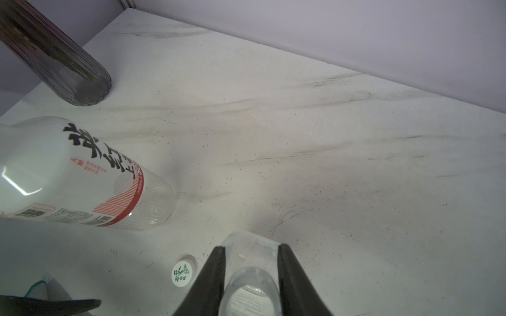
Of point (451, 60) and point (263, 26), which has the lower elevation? point (263, 26)
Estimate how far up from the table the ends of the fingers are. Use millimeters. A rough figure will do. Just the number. 182
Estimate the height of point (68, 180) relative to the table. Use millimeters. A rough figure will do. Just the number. 174
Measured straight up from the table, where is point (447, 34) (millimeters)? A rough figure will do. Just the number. 80
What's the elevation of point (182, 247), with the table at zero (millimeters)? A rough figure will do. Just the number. 0
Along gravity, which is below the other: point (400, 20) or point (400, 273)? point (400, 273)
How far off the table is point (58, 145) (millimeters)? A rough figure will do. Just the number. 186
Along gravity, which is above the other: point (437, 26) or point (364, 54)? point (437, 26)
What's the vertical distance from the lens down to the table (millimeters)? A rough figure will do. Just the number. 289
